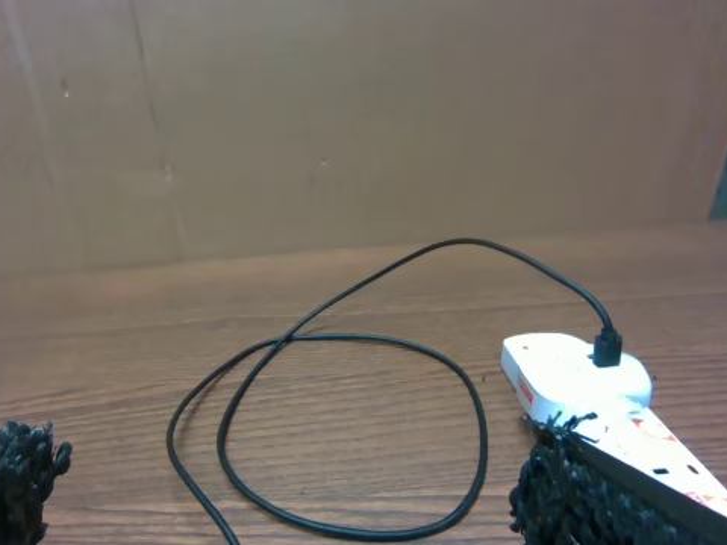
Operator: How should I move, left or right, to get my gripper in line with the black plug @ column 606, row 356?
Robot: right
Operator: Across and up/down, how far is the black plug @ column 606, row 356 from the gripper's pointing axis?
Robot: right by 18.6 centimeters, then down by 9.7 centimeters
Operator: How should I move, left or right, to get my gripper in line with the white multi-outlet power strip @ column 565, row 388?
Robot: right
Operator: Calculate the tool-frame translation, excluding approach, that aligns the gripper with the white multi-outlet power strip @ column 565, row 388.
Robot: right by 16.0 centimeters, then down by 11.3 centimeters
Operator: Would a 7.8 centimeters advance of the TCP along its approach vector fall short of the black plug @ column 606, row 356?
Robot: yes
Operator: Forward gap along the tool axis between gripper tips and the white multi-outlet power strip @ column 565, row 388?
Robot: roughly 16.4 centimeters
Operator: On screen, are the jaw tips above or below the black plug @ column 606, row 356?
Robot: below
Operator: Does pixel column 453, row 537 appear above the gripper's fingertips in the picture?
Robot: no
